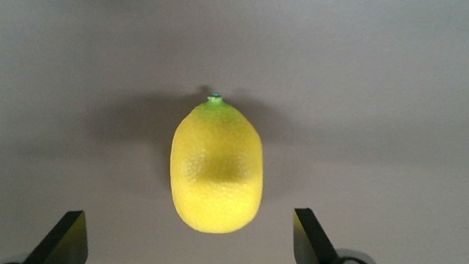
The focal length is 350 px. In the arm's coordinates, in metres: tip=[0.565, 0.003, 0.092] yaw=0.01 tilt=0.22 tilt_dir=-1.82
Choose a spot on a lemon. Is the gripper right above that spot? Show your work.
Lemon: at (216, 166)
Where the gripper would land: (198, 167)
Error right in the image ≈ 0.011 m
Error up in the image ≈ 0.001 m
Image right, in the arm's axes = (cos(yaw), sin(yaw)) = (cos(0.01), sin(0.01)) = (1.000, 0.010)
Image up, in the arm's axes = (-sin(yaw), cos(yaw)) = (-0.010, 1.000)
Move = error right · image right + error up · image up = 0.011 · (1.000, 0.010) + 0.001 · (-0.010, 1.000) = (0.011, 0.001) m
Target = tip + move = (0.565, 0.003) + (0.011, 0.001) = (0.576, 0.004) m
Distance to move = √(0.011² + 0.001²) = 0.011 m
Lined up (within 0.02 m)? 0.011 < 0.02, so yes
